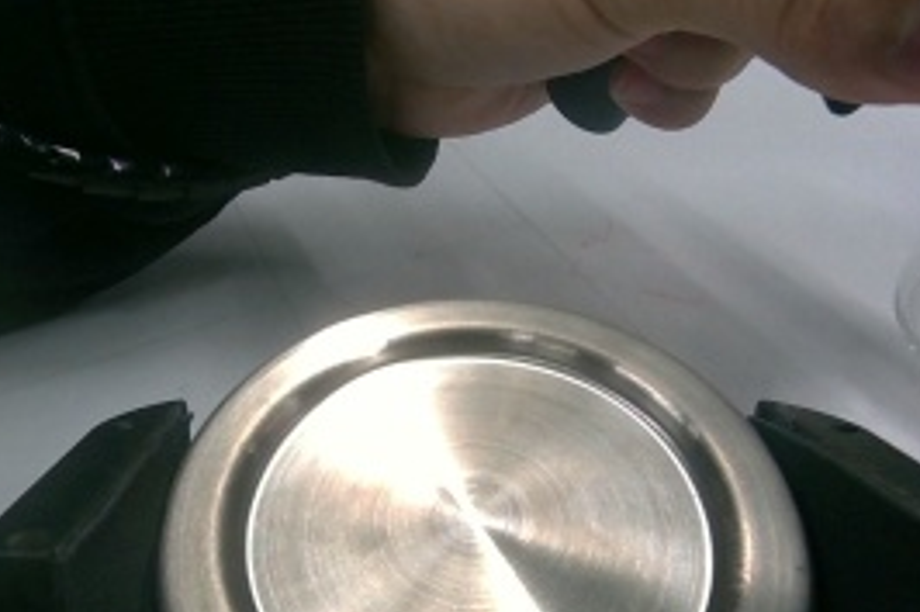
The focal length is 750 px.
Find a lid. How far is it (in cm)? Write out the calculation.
Pixel: (485, 575)
Endpoints: (164, 560), (804, 560)
Span in pixels = 804 - 164 = 640 px
Real span ≈ 6.4 cm
Distance = focal length * real span / span in pixels = 750 * 6.4 / 640 = 7.5 cm
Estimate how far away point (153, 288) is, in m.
0.260
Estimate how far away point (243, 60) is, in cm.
16.4
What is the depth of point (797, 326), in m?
0.228
